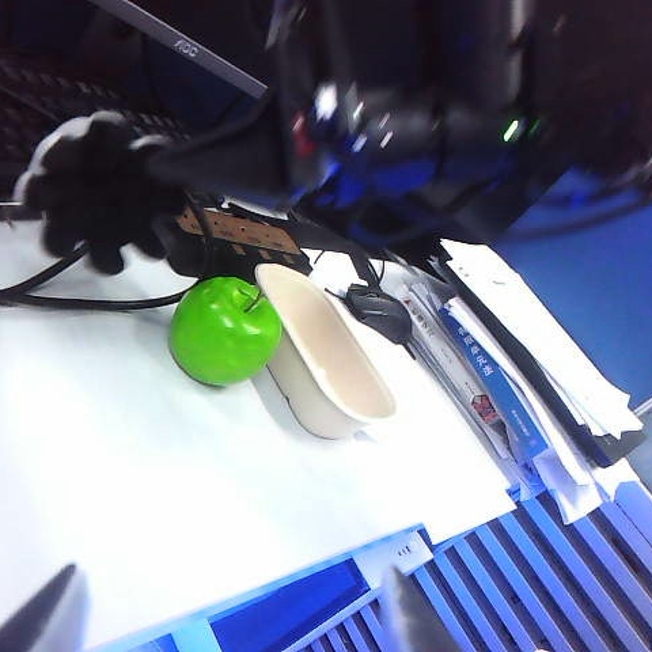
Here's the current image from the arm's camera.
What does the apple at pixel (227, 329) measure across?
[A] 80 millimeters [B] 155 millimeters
[A] 80 millimeters
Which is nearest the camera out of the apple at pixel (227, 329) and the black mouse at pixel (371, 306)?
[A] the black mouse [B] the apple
[B] the apple
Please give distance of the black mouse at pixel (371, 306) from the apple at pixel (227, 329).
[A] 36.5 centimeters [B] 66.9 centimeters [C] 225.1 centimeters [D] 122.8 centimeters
[A] 36.5 centimeters
